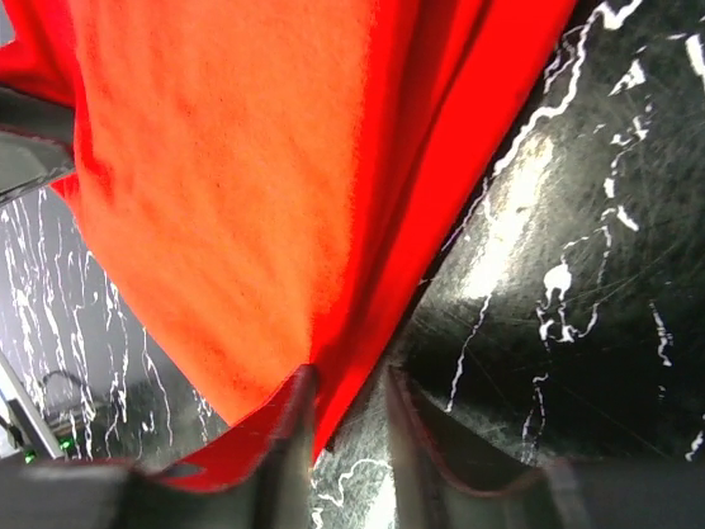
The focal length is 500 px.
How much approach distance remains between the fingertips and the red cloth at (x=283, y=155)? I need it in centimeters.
Roughly 3.8 cm.
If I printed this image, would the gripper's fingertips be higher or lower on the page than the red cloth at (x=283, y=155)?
Lower.
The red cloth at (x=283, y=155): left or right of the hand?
Left.
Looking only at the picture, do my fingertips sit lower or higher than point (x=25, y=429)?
Higher.
